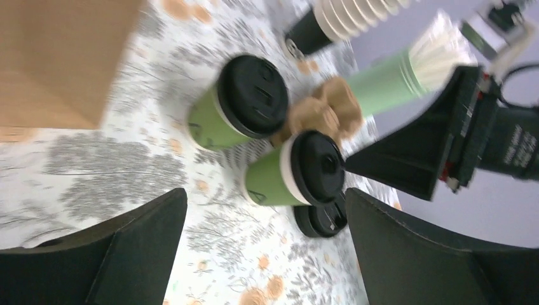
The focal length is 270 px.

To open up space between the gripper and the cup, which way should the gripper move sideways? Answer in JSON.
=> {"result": "right"}
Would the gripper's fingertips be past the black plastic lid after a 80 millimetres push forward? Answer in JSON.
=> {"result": false}
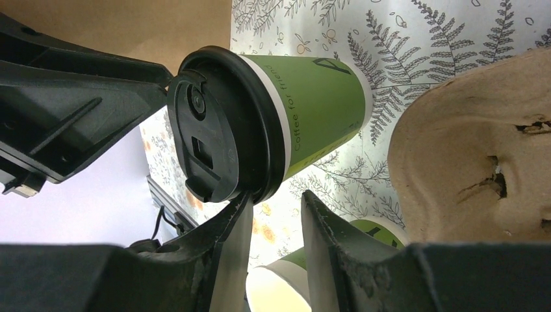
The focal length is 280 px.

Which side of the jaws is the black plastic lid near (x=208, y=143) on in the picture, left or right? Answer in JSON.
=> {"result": "left"}
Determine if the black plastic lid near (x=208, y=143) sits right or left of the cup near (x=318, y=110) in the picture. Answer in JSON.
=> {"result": "left"}
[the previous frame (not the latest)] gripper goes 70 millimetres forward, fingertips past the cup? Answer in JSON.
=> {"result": false}
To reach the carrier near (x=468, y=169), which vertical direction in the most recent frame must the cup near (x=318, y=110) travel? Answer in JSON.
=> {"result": "down"}
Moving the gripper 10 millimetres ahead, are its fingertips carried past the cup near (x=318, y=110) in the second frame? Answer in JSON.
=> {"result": false}
